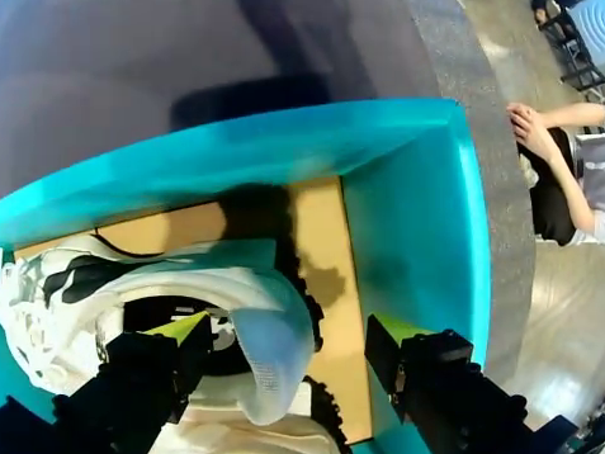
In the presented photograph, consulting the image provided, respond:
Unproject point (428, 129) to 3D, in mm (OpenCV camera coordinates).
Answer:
(43, -33, 80)

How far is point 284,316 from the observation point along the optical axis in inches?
4.23

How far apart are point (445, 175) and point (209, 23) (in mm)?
243

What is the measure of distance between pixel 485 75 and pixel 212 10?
1.047 feet

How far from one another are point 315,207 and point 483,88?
0.845ft

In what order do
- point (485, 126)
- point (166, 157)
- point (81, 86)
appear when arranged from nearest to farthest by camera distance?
point (166, 157) < point (81, 86) < point (485, 126)

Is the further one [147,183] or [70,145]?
[70,145]

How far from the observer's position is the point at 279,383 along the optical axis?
81 millimetres

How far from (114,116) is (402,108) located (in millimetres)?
234

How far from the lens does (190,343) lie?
0.083 meters

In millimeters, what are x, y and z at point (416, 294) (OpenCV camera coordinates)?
(56, 33, 120)

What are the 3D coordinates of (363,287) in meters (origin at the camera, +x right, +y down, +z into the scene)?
(0.046, 0.046, 0.197)

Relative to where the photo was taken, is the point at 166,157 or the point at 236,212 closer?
the point at 166,157

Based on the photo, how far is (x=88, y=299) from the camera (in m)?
0.096

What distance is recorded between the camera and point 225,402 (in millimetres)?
107

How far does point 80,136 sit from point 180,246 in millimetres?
151

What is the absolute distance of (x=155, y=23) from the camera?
7.01 inches

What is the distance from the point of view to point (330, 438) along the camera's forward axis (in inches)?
6.01

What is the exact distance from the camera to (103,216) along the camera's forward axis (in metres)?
0.128

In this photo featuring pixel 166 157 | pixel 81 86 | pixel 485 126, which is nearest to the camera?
pixel 166 157

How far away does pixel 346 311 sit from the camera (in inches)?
8.28

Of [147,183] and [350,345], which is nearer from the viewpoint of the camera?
[147,183]

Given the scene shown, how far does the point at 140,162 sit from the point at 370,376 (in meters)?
0.239
